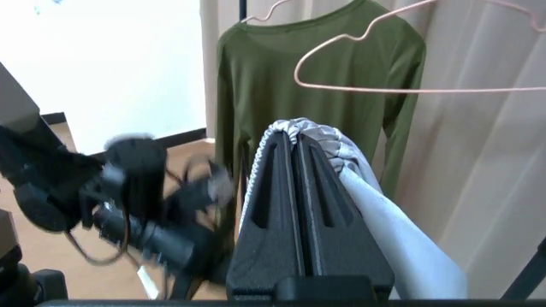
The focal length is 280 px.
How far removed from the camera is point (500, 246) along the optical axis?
70.5 centimetres

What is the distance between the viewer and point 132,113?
1.79 meters

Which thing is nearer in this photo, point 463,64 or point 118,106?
point 463,64

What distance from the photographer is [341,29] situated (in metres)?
0.56

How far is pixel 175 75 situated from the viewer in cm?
170.3

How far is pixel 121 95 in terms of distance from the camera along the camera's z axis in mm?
1733

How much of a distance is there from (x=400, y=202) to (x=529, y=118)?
397 mm

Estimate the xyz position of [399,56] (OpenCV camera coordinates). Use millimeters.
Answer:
(247, -189, 540)

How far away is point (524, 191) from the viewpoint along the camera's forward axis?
0.63 m

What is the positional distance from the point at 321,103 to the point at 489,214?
0.52 meters

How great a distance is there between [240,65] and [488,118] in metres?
0.57

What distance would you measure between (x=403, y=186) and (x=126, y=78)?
164.5 cm

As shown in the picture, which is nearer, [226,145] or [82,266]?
[226,145]

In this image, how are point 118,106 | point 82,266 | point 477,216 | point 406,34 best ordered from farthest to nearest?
point 118,106, point 82,266, point 477,216, point 406,34

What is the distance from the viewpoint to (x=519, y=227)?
0.66 m

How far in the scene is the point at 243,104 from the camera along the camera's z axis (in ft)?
1.93

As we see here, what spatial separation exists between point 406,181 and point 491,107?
0.30m

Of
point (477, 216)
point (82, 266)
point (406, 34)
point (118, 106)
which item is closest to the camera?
point (406, 34)

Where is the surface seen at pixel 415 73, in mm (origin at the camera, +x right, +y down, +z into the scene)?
(280, -156, 543)

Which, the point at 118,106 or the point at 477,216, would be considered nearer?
the point at 477,216

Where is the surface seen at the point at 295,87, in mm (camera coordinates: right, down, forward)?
(50, -143, 606)

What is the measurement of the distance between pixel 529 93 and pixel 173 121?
1780 mm

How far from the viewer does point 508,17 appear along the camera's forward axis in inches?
21.37
